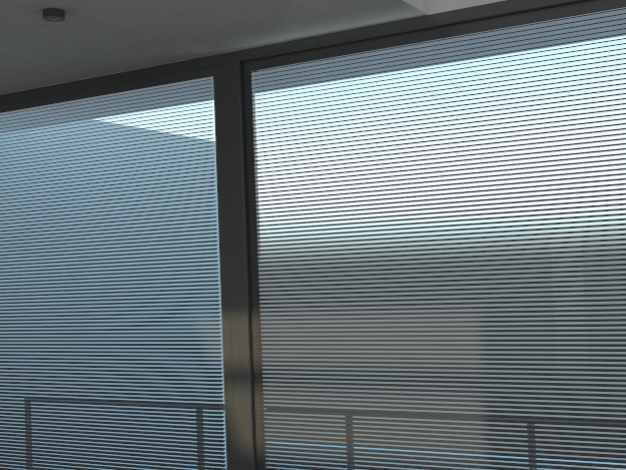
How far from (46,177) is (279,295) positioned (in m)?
1.56

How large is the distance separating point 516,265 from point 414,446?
2.88 ft

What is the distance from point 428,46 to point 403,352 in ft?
4.15

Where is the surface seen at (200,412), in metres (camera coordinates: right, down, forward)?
(-0.52, 0.83, 4.19)

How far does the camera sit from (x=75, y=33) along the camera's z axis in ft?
12.4

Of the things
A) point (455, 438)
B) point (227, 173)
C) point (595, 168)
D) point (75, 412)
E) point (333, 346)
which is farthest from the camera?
point (75, 412)

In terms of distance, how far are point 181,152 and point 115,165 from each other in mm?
406

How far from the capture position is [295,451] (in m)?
3.91

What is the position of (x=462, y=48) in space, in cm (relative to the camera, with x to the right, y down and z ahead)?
(60, -75, 357)

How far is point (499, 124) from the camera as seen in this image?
3.48 metres

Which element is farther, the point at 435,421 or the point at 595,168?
the point at 435,421

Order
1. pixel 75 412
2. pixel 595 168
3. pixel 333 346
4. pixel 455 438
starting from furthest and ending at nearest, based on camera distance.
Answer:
pixel 75 412 → pixel 333 346 → pixel 455 438 → pixel 595 168

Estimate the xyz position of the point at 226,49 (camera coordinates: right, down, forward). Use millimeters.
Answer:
(-392, -847, 4098)

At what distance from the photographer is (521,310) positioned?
11.2 ft

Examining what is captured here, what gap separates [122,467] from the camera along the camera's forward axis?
4451mm

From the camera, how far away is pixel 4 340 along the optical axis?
490 cm

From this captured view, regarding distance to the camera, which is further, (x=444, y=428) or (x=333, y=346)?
(x=333, y=346)

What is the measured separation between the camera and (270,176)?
404 cm

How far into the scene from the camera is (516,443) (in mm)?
3421

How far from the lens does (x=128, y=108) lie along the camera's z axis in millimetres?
4475

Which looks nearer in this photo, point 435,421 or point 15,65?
point 435,421

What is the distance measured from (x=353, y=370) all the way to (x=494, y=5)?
5.28 ft

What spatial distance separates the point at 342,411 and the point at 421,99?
1.37 metres
